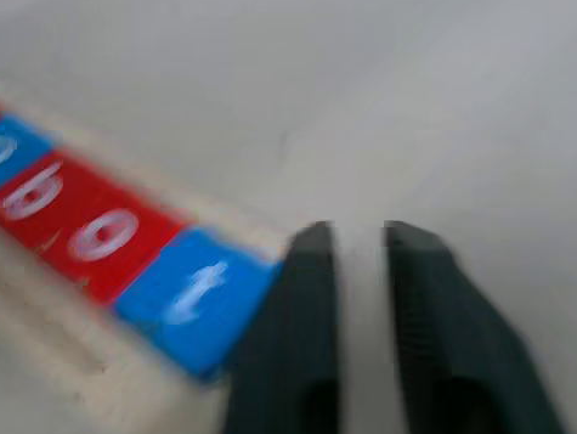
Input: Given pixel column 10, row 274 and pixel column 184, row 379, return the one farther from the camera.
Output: Pixel column 10, row 274
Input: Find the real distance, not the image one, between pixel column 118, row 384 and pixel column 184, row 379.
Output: About 14 millimetres
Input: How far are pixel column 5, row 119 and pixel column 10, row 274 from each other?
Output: About 71 millimetres
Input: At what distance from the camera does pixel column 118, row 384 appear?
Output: About 103 millimetres
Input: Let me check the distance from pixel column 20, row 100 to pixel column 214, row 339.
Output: About 140 millimetres
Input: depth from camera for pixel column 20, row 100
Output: About 187 millimetres
